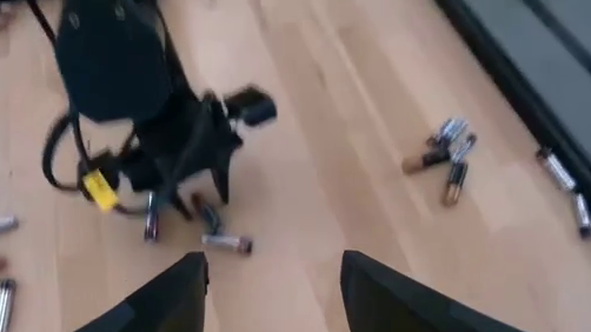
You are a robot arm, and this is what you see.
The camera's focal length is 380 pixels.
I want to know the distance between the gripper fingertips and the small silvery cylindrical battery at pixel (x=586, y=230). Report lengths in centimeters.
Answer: 41.0
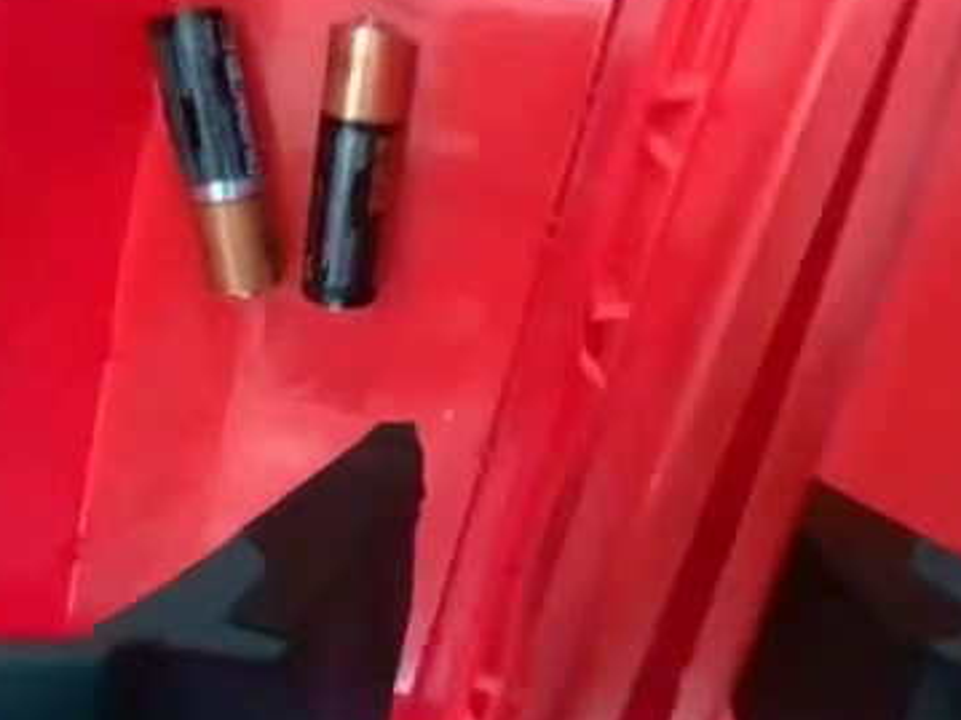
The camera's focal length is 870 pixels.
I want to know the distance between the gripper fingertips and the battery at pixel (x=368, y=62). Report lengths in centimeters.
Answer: 6.9
